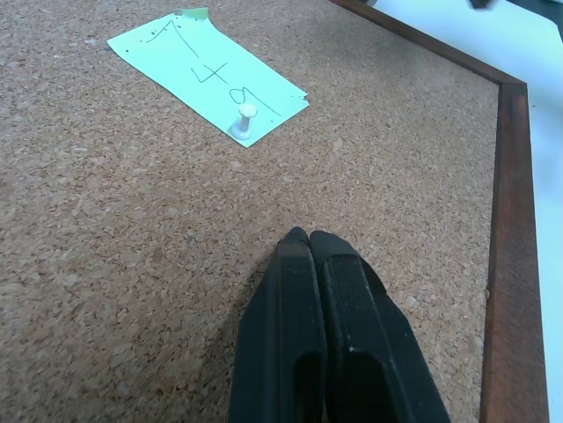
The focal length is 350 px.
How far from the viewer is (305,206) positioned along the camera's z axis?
11.8 centimetres

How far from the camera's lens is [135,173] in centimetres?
10.8

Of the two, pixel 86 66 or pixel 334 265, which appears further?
pixel 86 66

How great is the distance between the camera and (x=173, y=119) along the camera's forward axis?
12.6 cm

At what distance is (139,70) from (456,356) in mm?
150

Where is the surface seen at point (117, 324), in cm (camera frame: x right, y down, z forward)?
(-3.8, 2.6, 8.1)

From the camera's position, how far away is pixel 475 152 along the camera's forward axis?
16.8 centimetres

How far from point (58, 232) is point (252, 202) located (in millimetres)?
55

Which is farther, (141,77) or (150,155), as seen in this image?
(141,77)

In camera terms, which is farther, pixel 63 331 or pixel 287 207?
pixel 287 207

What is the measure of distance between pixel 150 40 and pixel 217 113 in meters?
0.051

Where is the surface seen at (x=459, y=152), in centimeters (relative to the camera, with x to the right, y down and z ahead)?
(8.5, -2.9, 16.4)

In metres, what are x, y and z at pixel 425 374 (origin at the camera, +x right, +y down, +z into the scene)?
(0.024, 0.027, 0.057)

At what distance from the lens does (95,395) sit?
7.2 centimetres

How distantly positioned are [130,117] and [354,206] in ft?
0.278

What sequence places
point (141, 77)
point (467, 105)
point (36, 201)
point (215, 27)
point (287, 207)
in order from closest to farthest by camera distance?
point (36, 201), point (287, 207), point (141, 77), point (215, 27), point (467, 105)

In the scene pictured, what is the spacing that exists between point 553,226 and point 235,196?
0.163 m

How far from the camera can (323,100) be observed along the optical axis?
16.0 cm

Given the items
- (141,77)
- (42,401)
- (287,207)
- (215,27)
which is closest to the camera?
(42,401)

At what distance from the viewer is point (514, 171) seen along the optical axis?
163 millimetres

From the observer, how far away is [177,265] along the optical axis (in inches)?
3.68

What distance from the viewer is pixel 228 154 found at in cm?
12.3
